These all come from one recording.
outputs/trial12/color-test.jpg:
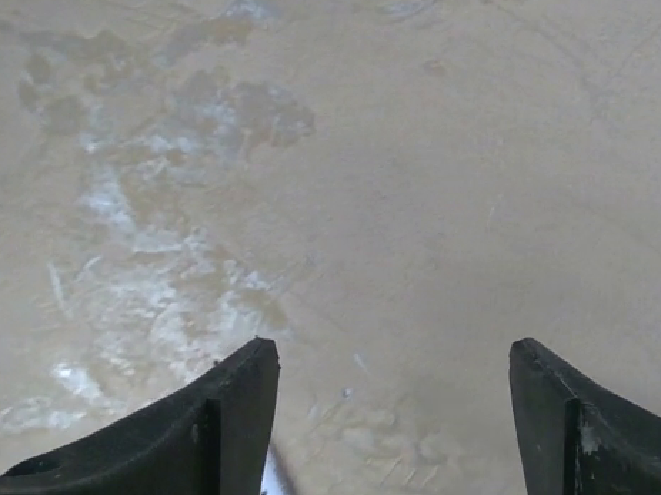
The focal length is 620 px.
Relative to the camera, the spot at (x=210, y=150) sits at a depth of 10.3 inches.
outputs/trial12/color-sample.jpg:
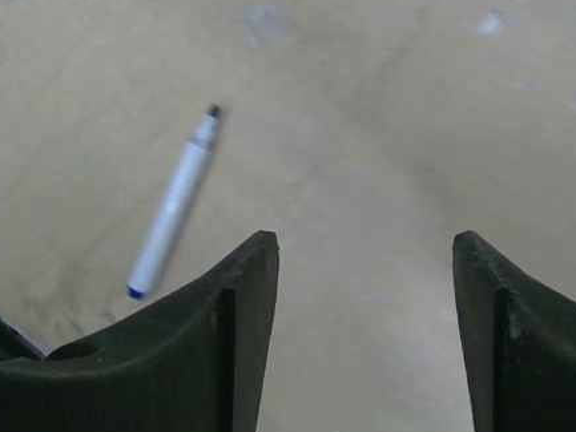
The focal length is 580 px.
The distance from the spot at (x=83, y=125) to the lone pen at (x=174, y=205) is 2.1 inches.
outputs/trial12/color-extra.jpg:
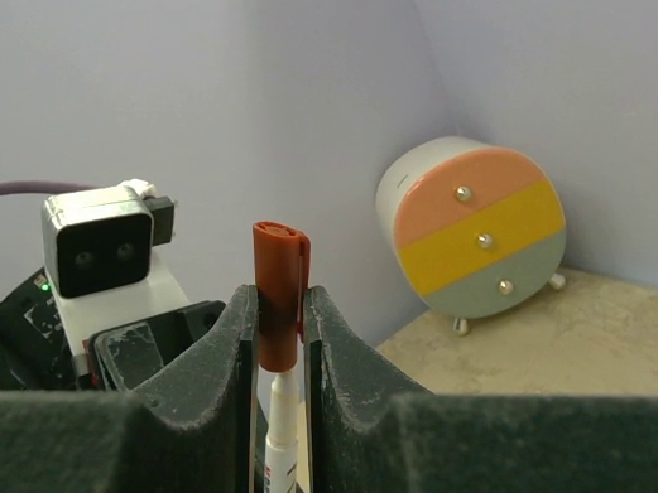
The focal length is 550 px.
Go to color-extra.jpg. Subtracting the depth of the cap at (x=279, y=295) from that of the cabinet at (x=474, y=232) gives 24.3 inches.
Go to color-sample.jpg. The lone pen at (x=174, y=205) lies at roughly 9.3 inches from the camera.
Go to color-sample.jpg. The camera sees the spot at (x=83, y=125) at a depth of 9.8 inches.
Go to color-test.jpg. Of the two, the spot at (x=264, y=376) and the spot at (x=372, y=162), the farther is the spot at (x=372, y=162).
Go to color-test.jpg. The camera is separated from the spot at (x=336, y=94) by 10.3 inches.
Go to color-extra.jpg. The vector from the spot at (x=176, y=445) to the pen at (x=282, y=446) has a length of 5.1 inches.
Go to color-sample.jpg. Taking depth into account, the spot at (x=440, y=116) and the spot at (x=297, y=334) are 4.0 inches apart.
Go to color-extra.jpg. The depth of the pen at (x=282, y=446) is 6.5 inches.
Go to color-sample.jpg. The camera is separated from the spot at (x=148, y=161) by 9.5 inches.
